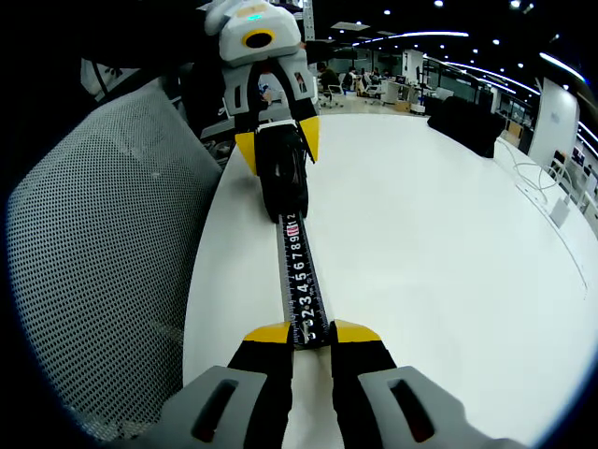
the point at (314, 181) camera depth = 25.4 centimetres
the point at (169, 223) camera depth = 18.4 centimetres
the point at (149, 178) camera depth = 16.5 centimetres
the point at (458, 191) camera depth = 22.5 centimetres
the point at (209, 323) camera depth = 13.0 centimetres
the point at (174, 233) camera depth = 18.6 centimetres
